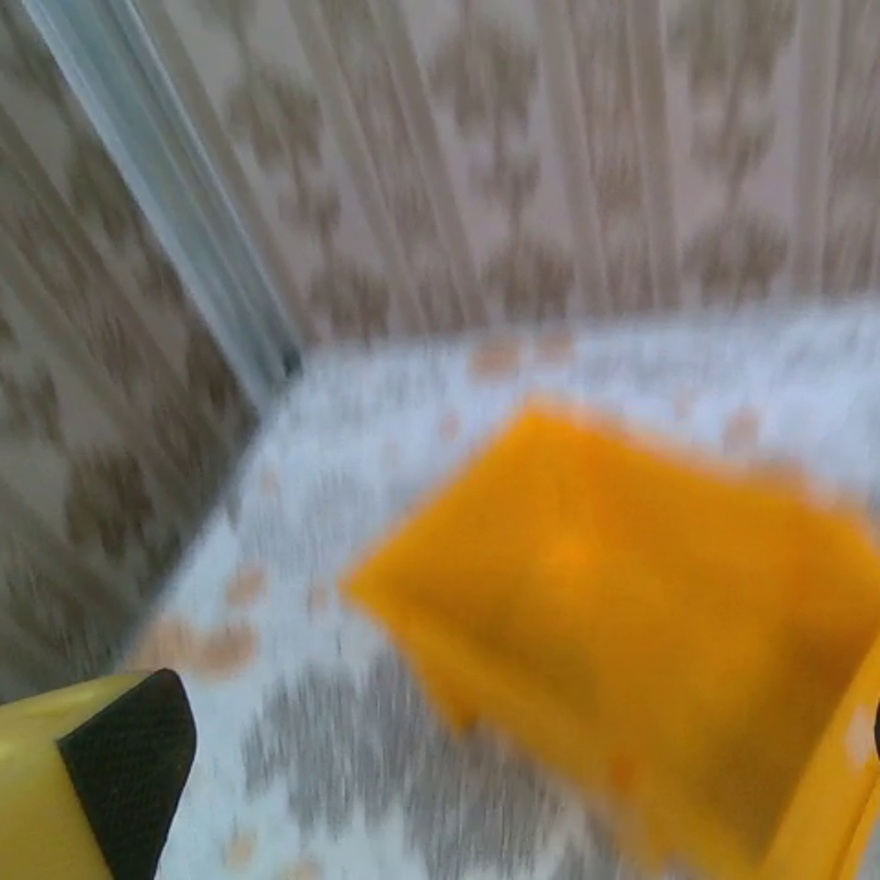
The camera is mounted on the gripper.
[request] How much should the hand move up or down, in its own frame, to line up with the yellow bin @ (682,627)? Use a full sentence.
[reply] In the gripper's frame, the vertical correction needed to align with the yellow bin @ (682,627) is 131 millimeters down.
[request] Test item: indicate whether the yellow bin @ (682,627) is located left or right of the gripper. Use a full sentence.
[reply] The yellow bin @ (682,627) lies to the gripper's right.
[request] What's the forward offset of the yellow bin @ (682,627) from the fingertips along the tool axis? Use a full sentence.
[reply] Ignoring sideways offset, the yellow bin @ (682,627) is ahead of the fingertips along the gripper's pointing direction by 168 millimeters.
